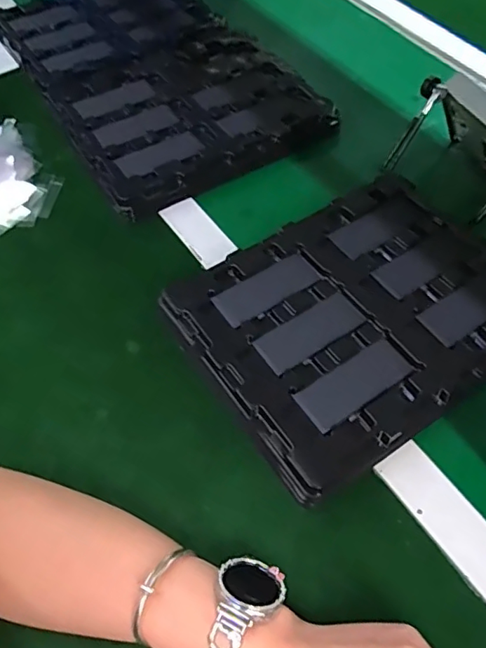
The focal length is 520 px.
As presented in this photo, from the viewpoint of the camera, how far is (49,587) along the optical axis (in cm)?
30.6

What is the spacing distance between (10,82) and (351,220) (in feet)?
1.65

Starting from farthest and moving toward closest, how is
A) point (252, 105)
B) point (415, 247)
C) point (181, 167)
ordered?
point (252, 105) > point (181, 167) > point (415, 247)

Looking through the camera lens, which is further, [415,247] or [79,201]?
[79,201]

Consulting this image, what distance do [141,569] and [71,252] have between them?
0.33 m

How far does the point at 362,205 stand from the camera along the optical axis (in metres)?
0.51

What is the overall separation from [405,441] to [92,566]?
24.2 centimetres

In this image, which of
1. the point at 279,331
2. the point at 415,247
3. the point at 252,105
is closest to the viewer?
the point at 279,331

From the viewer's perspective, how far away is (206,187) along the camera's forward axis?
56.9 centimetres

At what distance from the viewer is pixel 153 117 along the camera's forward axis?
61.1 cm

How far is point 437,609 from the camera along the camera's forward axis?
34.6 cm

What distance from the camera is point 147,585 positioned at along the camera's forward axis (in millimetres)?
304

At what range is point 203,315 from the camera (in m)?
0.44

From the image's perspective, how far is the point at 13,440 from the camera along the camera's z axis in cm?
41.8

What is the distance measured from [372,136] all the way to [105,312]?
370mm

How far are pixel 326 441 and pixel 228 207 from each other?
30.1 centimetres

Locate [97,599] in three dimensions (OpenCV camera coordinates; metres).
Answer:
(-0.088, 0.166, 0.311)

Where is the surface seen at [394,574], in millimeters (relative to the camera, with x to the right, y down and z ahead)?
(108, 178, 359)

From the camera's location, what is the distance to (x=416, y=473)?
39.6 cm

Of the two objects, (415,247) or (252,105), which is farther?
(252,105)

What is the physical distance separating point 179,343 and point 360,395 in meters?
0.16

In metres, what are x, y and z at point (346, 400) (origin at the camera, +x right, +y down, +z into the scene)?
(0.078, 0.058, 0.391)

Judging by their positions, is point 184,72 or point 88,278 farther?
point 184,72
